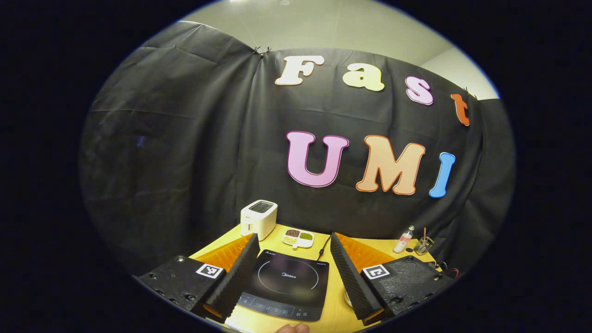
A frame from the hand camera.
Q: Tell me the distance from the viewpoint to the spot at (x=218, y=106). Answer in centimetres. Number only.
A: 65.6
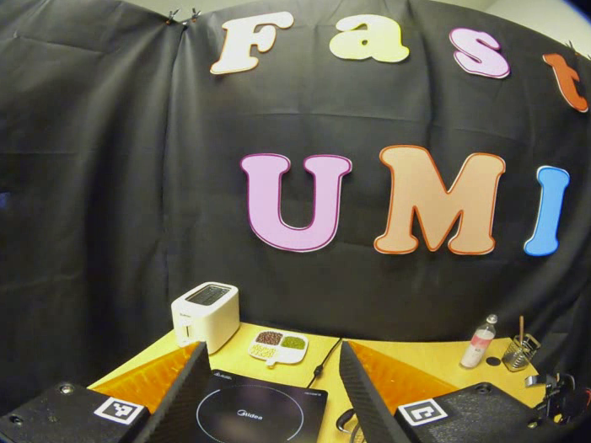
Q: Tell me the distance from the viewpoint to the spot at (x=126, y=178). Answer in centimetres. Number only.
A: 71.4
